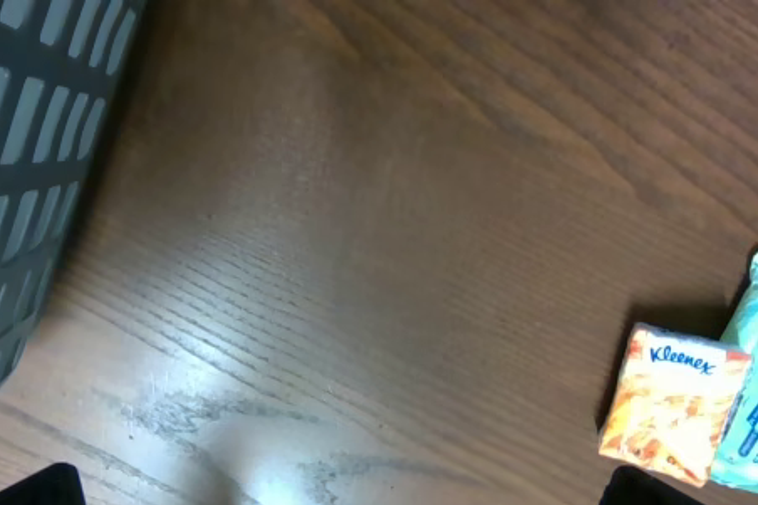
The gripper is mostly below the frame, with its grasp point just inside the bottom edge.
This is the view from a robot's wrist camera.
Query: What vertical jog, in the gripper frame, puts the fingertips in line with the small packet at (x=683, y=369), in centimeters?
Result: 8.2 down
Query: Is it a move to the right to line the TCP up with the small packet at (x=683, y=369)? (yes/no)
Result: Yes.
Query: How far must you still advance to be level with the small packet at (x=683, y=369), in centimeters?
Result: 16.7
